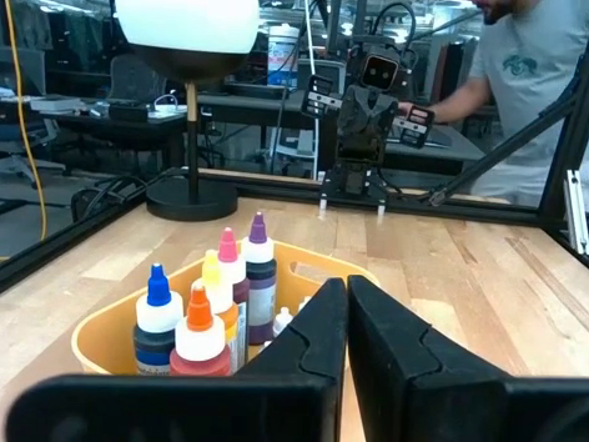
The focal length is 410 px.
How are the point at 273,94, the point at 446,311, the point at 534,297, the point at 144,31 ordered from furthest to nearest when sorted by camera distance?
the point at 273,94
the point at 144,31
the point at 534,297
the point at 446,311

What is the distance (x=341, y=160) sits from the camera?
73.4cm

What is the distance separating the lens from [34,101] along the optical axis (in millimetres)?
2152

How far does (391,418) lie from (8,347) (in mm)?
391

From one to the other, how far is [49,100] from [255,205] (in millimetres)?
2051

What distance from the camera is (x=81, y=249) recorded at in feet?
1.74

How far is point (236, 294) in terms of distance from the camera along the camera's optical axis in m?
0.30

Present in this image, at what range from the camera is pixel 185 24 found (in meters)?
0.54

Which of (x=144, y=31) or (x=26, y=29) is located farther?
(x=26, y=29)

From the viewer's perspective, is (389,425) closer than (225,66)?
Yes

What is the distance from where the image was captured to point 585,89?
2.026 ft

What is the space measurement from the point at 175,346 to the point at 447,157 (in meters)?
0.90

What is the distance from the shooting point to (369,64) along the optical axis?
1.851ft

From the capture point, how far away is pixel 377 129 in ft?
1.82

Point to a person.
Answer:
(557, 84)

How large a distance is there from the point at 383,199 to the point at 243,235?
28.3cm

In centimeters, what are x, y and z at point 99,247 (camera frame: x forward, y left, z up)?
(53.5, 25.4, -3.5)

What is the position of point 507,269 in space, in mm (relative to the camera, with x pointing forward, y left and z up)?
(558, -302, -68)
